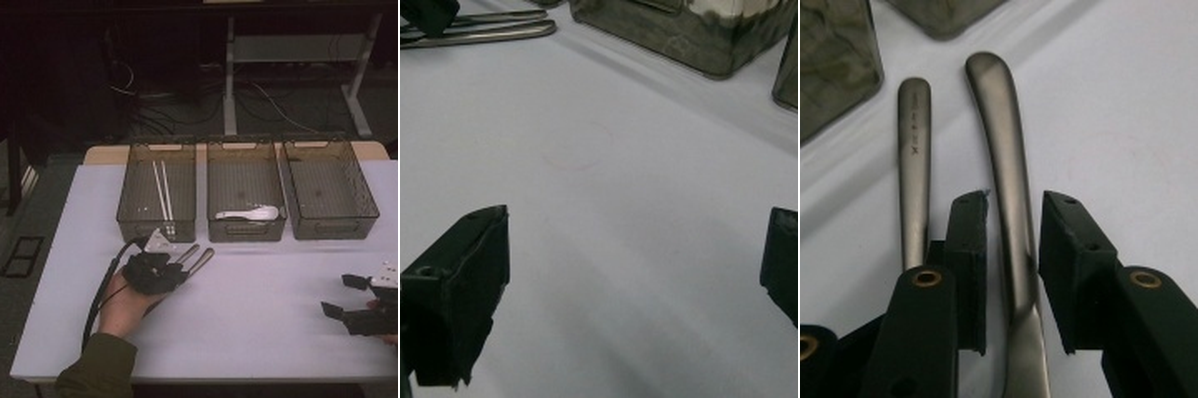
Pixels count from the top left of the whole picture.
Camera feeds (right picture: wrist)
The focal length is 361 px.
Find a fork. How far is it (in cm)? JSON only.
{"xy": [915, 166], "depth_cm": 13.2}
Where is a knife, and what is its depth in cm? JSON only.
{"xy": [1004, 141], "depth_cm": 13.6}
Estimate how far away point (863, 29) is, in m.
0.122
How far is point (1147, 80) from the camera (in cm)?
15.9
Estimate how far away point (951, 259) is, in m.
0.074
